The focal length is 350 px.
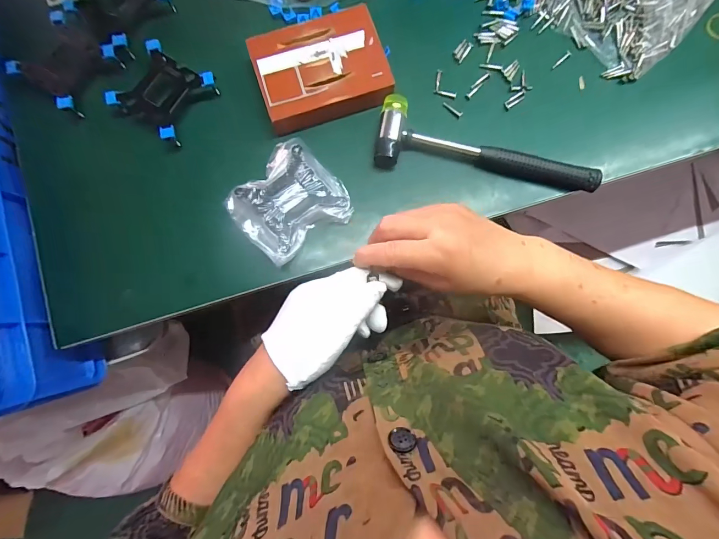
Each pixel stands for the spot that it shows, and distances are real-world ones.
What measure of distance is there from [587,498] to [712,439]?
7.7 cm

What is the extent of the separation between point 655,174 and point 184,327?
1162mm

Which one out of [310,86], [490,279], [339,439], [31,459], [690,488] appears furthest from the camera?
[31,459]

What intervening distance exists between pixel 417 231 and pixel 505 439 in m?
0.165

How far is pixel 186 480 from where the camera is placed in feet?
1.018

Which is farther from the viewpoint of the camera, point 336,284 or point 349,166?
point 349,166

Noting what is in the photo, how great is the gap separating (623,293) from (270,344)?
0.309 m

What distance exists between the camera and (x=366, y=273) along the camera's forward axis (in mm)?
315

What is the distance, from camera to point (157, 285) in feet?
1.229

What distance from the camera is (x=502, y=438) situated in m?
0.180

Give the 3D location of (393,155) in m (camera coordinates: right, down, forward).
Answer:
(0.037, -0.121, 0.369)

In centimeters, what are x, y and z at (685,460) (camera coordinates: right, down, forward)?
(14.8, 8.7, 15.7)

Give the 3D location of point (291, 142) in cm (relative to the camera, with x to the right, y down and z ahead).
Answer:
(-7.5, -14.1, 38.6)

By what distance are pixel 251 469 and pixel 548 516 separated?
0.663 ft

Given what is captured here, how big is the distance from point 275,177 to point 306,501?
296 millimetres

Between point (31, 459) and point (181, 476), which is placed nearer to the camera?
point (181, 476)

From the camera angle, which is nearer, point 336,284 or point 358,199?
point 336,284

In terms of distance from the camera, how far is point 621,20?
0.407 meters

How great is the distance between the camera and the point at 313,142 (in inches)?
15.09

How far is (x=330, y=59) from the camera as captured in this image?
1.226 feet

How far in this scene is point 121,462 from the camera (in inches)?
27.77

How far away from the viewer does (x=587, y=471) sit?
0.555ft

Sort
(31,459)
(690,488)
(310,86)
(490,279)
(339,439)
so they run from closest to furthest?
(690,488) → (339,439) → (490,279) → (310,86) → (31,459)
